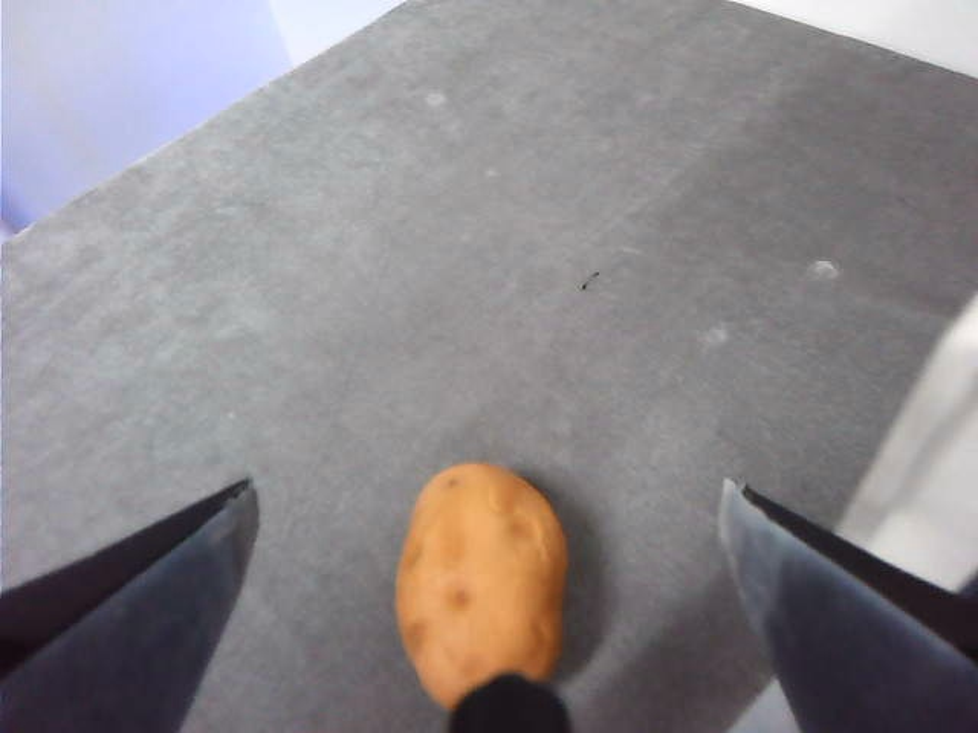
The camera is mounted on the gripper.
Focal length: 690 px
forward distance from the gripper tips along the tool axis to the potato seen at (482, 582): 77 mm
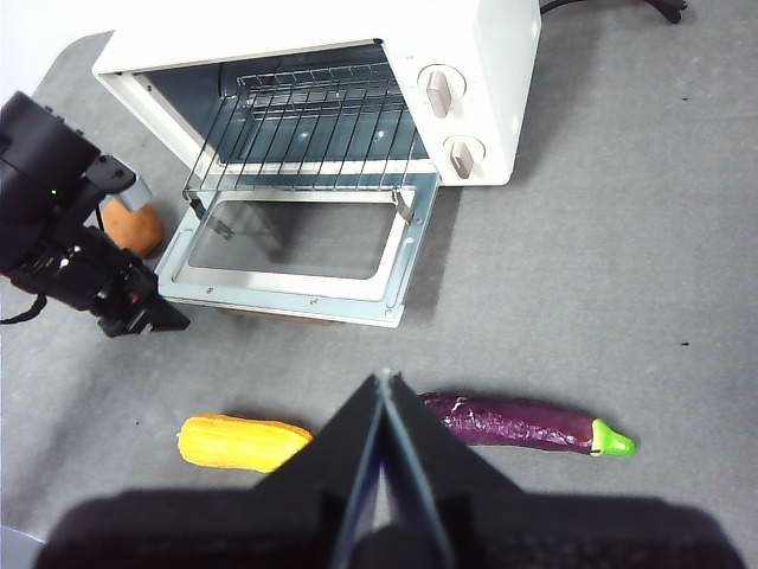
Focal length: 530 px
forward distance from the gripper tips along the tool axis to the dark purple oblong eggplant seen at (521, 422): 206 mm
